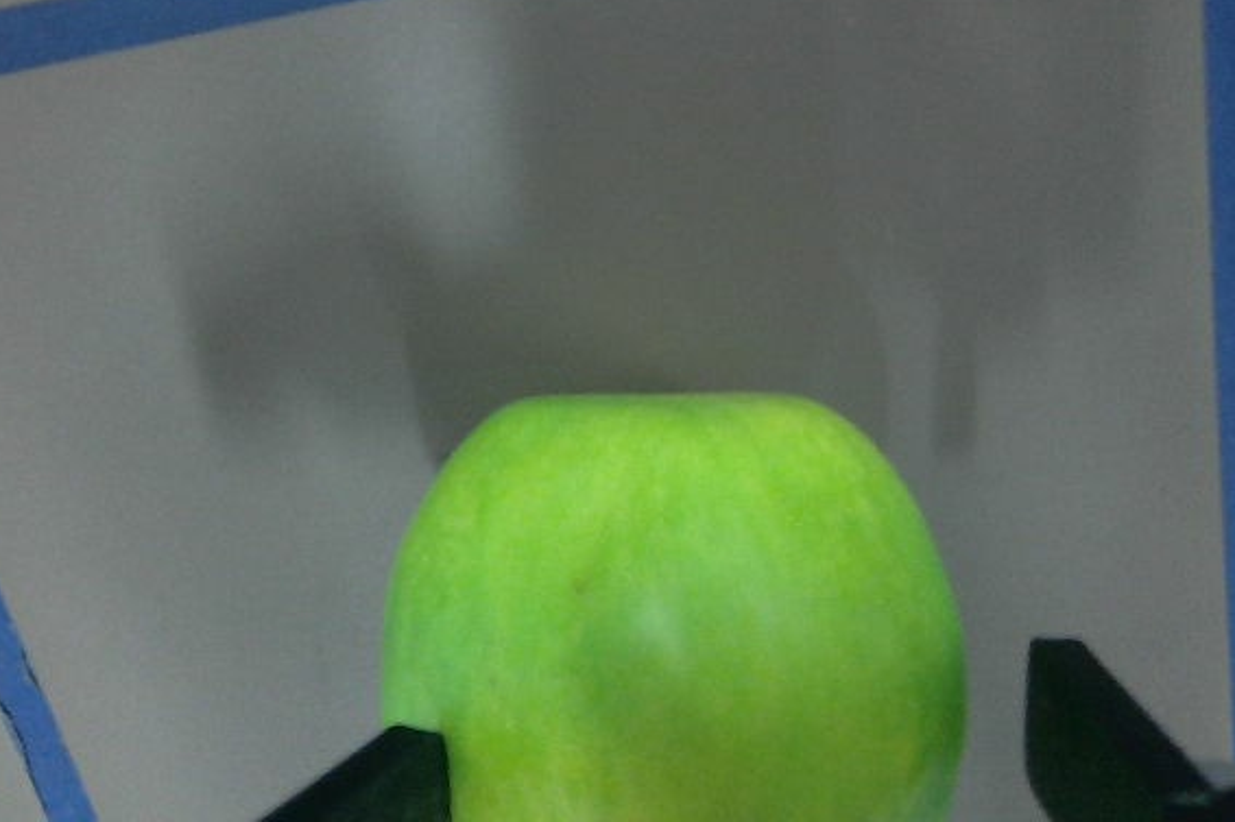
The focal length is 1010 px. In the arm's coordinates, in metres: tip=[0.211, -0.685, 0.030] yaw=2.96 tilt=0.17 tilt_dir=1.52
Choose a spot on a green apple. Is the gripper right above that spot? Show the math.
Green apple: at (675, 609)
Where the gripper would land: (697, 568)
Error right in the picture ≈ -0.008 m
Error up in the picture ≈ 0.026 m (measured parallel to the ground, though from here the point appears below the landing spot)
Picture right, in the arm's axes = (cos(yaw), sin(yaw)) = (cos(2.96), sin(2.96)) = (-0.984, 0.181)
Picture up, in the arm's axes = (-sin(yaw), cos(yaw)) = (-0.181, -0.984)
Move = error right × picture right + error up × picture up = -0.008 × (-0.984, 0.181) + 0.026 × (-0.181, -0.984) = (0.003, -0.027) m
New position = tip + move = (0.211, -0.685) + (0.003, -0.027) = (0.214, -0.712) m
Distance to move = √(0.003² + (-0.027)²) = 0.027 m
Lined up (within 0.02 m)? 0.027 ≥ 0.02, so no
